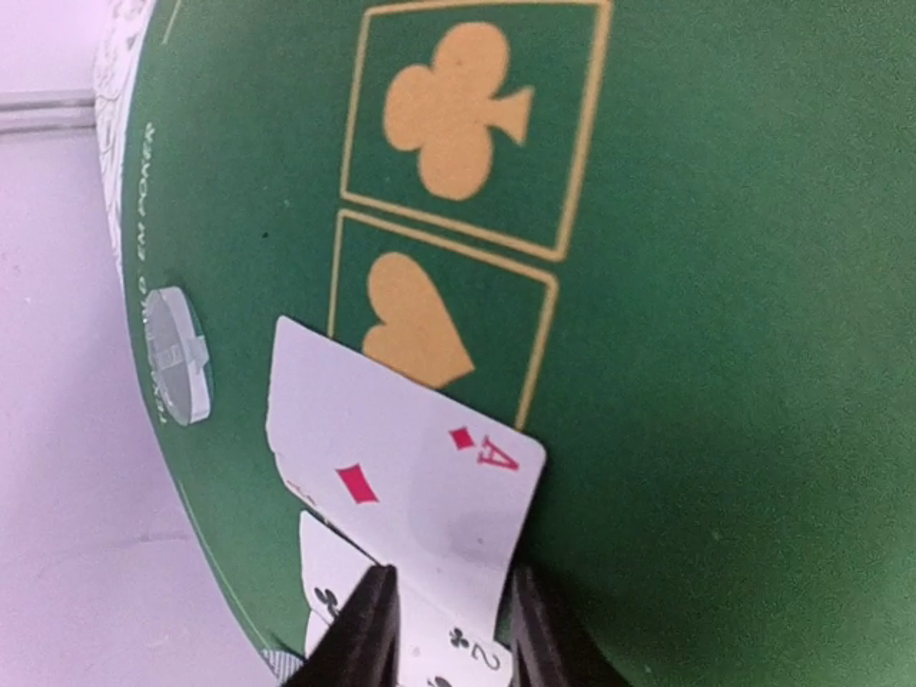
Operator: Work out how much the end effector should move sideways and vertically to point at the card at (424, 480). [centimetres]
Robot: 0.7 centimetres left and 1.5 centimetres up
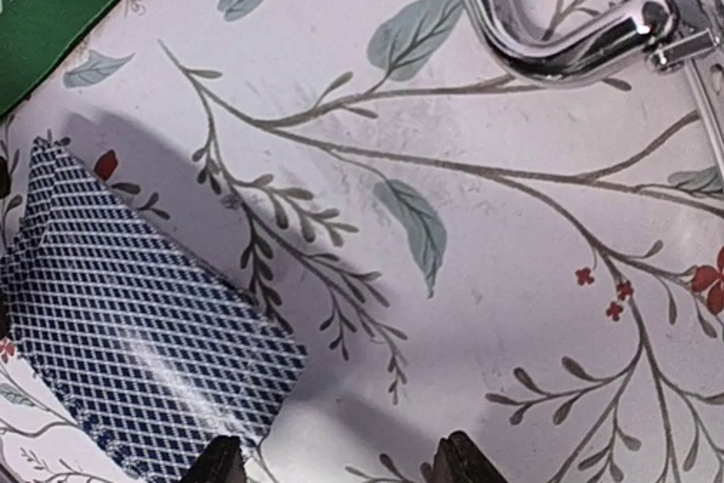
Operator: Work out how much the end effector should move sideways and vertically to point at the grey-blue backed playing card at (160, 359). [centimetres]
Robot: 4.1 centimetres left and 1.1 centimetres up
